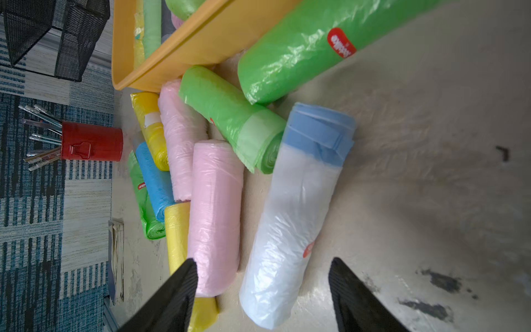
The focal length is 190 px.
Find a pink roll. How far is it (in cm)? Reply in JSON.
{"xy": [218, 166], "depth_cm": 17.3}
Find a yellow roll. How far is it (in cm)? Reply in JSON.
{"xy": [205, 311], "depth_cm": 21.2}
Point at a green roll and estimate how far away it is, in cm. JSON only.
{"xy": [249, 126], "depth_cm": 15.0}
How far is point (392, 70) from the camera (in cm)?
12.2
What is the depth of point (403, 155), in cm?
11.7
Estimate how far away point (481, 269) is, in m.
0.095
